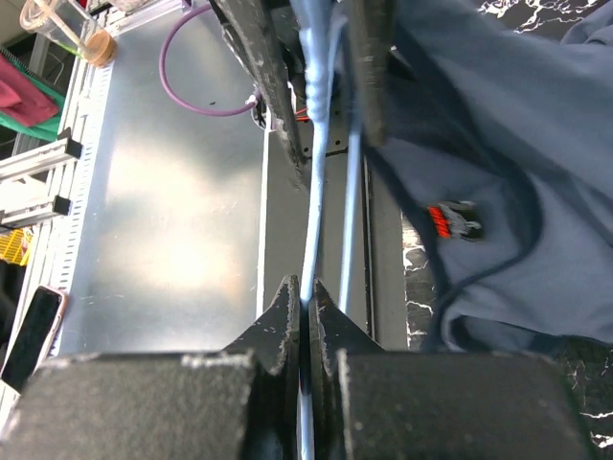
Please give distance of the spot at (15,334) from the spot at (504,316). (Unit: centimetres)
68.6 centimetres.
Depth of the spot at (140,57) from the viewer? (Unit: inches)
26.0 inches.
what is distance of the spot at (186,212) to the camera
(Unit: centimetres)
51.0 centimetres.
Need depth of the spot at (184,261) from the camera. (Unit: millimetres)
488 millimetres.
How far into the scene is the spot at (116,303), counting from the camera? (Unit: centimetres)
51.7 centimetres.
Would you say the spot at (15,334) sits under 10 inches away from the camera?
Nope.
